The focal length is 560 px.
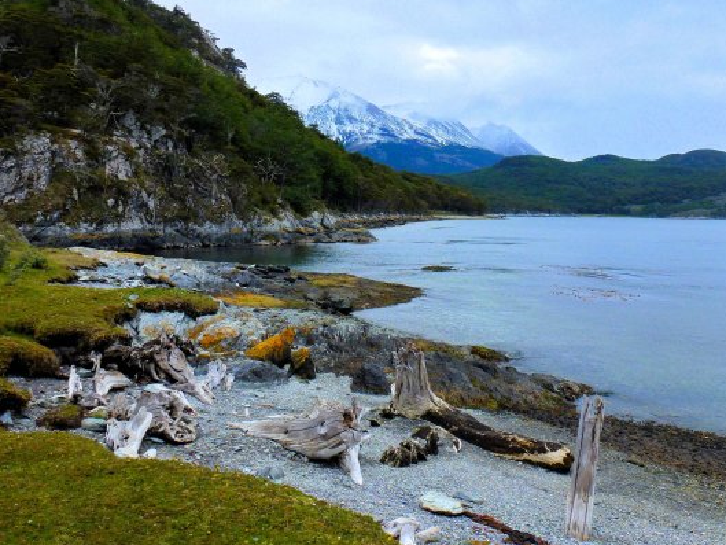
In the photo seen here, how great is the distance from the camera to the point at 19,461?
8792 mm

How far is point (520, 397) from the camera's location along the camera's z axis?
24778 millimetres

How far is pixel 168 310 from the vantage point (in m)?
24.7

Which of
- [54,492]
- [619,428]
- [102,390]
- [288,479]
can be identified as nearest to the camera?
[54,492]

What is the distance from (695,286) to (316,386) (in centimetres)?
5765

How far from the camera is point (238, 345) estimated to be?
967 inches

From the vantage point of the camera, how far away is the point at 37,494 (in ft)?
25.3

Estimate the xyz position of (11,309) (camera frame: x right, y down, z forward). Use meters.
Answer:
(-11.59, 1.23, 18.91)

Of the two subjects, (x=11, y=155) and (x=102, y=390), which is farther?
(x=11, y=155)

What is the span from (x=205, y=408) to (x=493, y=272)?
58.3m

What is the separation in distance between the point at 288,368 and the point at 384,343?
8.87m

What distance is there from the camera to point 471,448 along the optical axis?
1715 cm

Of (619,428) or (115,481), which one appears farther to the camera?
(619,428)

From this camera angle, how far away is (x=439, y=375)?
82.0ft

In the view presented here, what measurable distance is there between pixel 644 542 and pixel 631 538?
0.80 feet

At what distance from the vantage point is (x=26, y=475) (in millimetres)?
8265

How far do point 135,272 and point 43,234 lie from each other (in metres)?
37.9

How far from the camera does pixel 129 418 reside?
40.7 feet

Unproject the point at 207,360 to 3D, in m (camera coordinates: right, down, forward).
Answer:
(-5.82, 3.31, 21.31)

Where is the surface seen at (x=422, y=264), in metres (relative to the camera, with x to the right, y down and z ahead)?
(7.91, -1.07, 75.28)

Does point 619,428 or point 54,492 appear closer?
point 54,492

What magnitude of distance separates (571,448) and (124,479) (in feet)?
49.8

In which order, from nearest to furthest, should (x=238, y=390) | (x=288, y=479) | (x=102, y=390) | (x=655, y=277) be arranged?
(x=288, y=479) < (x=102, y=390) < (x=238, y=390) < (x=655, y=277)
